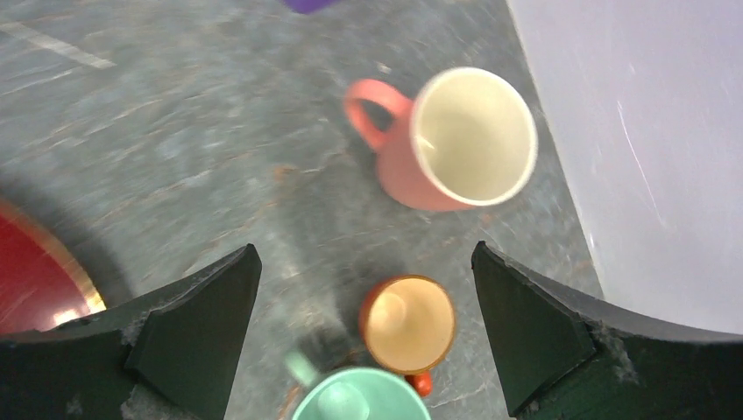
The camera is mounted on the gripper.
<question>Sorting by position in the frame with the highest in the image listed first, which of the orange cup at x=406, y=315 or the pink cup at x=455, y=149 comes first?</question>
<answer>The pink cup.</answer>
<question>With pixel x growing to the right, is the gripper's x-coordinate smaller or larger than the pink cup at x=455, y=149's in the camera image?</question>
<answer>Smaller.</answer>
